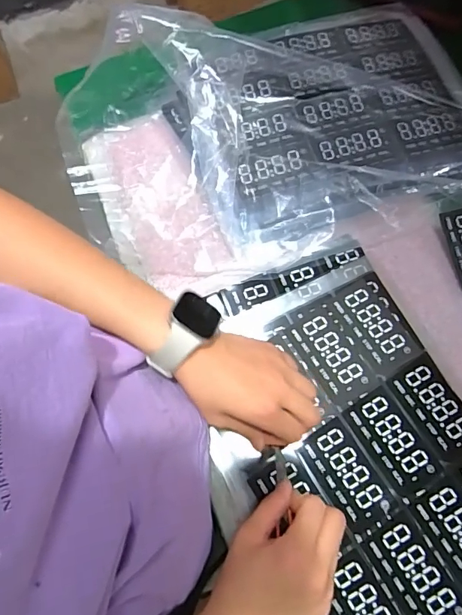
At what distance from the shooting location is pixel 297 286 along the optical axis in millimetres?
448

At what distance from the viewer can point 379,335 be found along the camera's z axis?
0.424m

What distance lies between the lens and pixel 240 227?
45.6 centimetres

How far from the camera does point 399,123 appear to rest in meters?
0.479

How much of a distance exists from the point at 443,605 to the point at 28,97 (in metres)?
1.716

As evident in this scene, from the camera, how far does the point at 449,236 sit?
43.9 cm

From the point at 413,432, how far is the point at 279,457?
0.126 metres

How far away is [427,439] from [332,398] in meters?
0.092

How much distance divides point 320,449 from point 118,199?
33.4 centimetres

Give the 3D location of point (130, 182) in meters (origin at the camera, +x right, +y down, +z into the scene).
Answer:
(-0.112, -0.140, 0.492)

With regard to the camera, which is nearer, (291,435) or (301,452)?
(291,435)

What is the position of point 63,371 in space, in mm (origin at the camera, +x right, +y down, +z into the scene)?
(-87, 34, 235)

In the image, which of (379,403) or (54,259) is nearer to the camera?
(54,259)

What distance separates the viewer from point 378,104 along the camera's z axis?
0.489 meters

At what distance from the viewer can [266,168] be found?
1.548ft

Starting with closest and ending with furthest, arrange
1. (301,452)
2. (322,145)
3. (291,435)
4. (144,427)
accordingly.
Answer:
(144,427) → (291,435) → (301,452) → (322,145)

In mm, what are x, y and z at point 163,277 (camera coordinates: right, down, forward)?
(-69, -31, 453)

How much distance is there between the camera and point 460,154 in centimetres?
47.4

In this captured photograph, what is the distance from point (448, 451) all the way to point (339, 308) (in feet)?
0.534

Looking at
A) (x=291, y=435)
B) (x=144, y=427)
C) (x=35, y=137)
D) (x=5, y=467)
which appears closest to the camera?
(x=5, y=467)

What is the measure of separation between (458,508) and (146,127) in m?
0.506

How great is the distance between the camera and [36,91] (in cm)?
152.1

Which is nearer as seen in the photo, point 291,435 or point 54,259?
point 54,259
